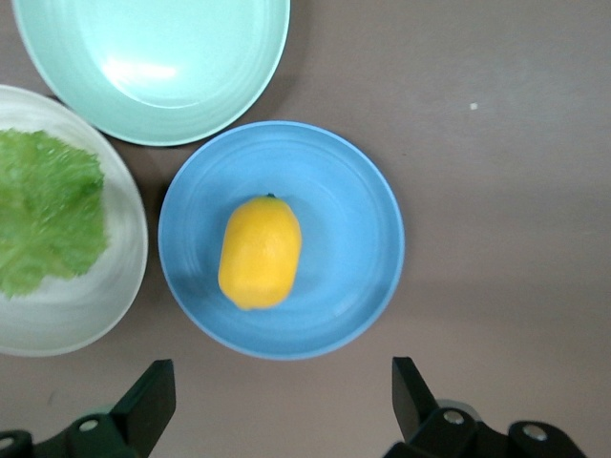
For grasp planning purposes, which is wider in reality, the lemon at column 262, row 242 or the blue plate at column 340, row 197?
The blue plate.
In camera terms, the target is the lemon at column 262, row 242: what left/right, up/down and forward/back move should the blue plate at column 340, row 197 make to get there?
Left by 58 mm, down by 35 mm, back by 42 mm.
